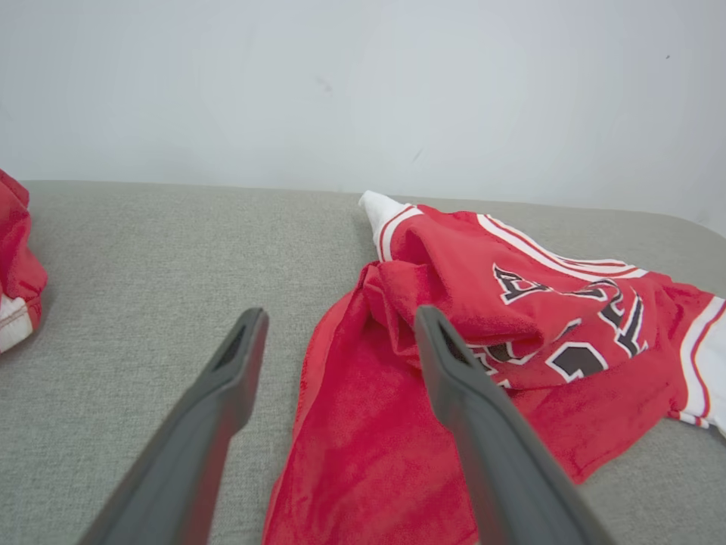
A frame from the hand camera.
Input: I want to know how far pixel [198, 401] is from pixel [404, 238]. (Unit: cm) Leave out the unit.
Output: 17.0
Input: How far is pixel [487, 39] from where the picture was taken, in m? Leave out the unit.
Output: 0.547
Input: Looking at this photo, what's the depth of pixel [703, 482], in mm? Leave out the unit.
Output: 218
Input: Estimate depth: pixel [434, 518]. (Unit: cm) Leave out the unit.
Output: 16.5
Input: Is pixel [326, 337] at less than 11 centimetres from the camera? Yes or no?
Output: No.
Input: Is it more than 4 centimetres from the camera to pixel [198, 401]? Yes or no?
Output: Yes.
